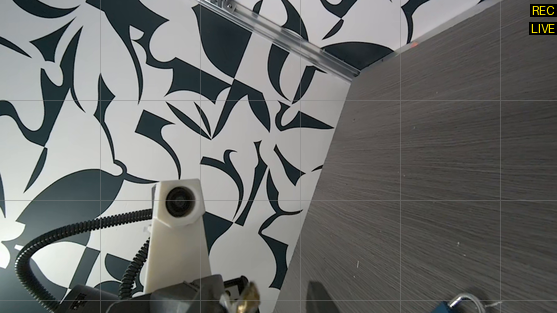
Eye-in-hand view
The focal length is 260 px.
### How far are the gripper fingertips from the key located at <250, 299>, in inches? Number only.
0.3

